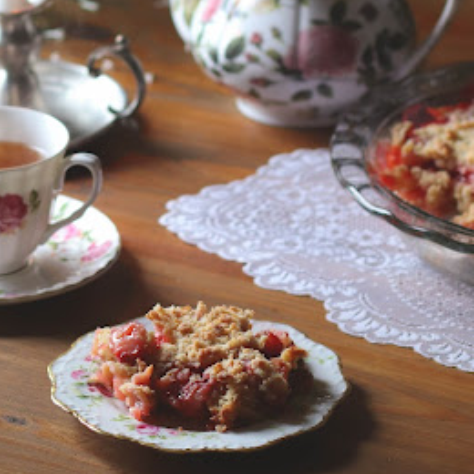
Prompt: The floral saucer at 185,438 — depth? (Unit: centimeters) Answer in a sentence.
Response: Along the camera's viewing axis, the floral saucer at 185,438 is 107 cm out.

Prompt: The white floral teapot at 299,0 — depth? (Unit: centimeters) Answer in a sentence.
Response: Along the camera's viewing axis, the white floral teapot at 299,0 is 137 cm out.

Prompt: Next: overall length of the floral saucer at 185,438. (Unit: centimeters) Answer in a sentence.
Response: The estimate for the length of the floral saucer at 185,438 is 15 cm.

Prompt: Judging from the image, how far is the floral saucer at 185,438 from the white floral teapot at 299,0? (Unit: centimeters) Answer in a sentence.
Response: The actual distance between the floral saucer at 185,438 and the white floral teapot at 299,0 is close to 40 cm.

